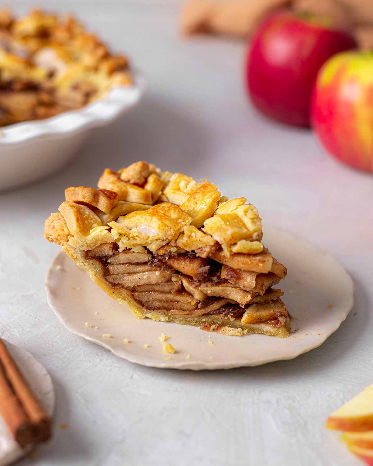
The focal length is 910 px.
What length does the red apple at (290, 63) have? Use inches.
3.1in
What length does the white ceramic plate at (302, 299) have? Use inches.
5.5in
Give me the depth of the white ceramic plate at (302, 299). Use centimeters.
45.2cm
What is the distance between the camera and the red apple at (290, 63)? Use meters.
0.648m
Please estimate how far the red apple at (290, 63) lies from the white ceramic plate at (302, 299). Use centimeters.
24.9cm
